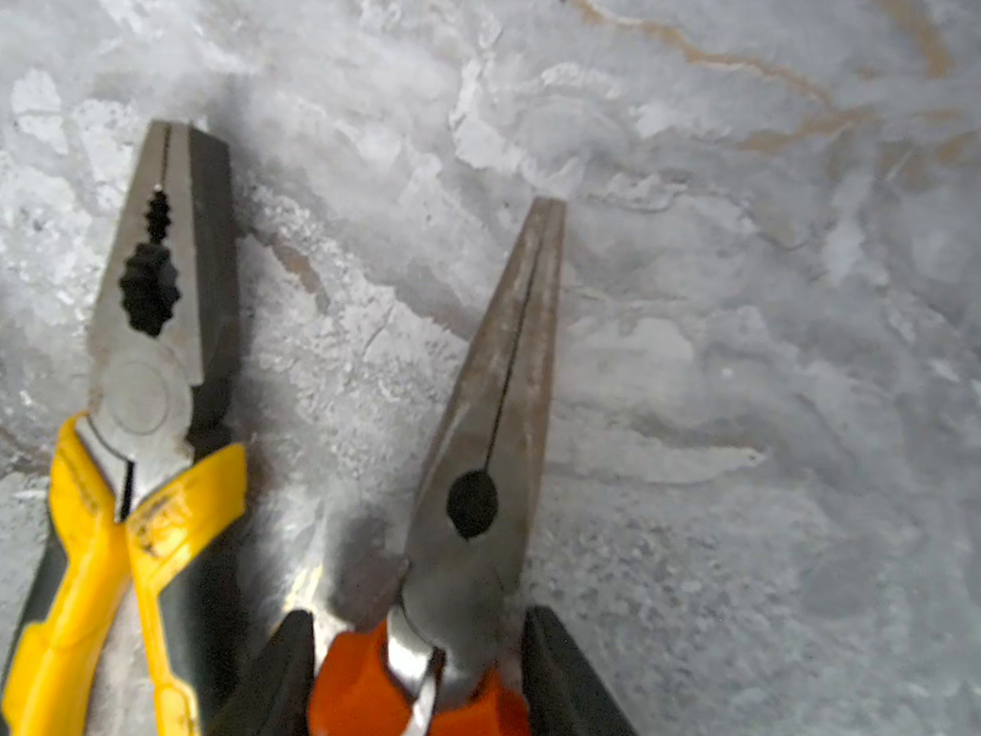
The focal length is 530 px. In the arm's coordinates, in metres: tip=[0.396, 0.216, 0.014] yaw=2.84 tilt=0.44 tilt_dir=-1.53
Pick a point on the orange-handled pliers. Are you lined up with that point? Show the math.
Orange-handled pliers: at (439, 637)
Going straight down, the gripper lands at: (426, 642)
Error right in the image ≈ 0.003 m
Error up in the image ≈ 0.007 m
Image right, in the arm's axes = (cos(yaw), sin(yaw)) = (cos(2.84), sin(2.84)) = (-0.955, 0.297)
Image up, in the arm's axes = (-sin(yaw), cos(yaw)) = (-0.297, -0.955)
Move = error right × image right + error up × image up = 0.003 × (-0.955, 0.297) + 0.007 × (-0.297, -0.955) = (-0.005, -0.006) m
New position = tip + move = (0.396, 0.216) + (-0.005, -0.006) = (0.391, 0.210) m
Distance to move = √((-0.005)² + (-0.006)²) = 0.008 m
Lined up (within 0.02 m)? 0.008 < 0.02, so yes
